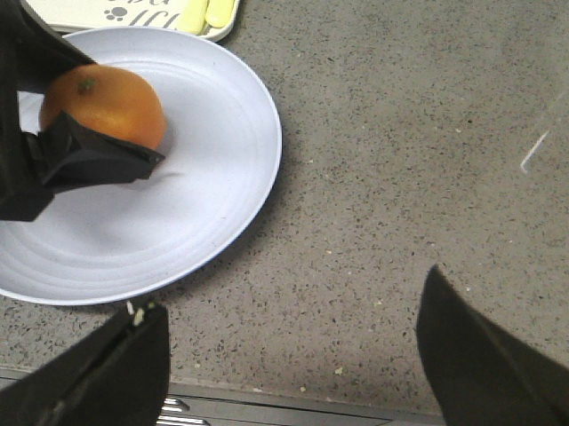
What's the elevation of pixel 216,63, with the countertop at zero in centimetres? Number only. 2.4
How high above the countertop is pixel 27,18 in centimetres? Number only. 9.9
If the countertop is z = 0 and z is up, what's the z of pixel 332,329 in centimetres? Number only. 0.0
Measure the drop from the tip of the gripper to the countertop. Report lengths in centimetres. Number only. 14.3
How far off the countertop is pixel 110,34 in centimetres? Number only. 2.9
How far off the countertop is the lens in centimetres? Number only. 25.9
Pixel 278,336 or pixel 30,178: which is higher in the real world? pixel 30,178
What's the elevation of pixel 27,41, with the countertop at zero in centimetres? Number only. 8.9
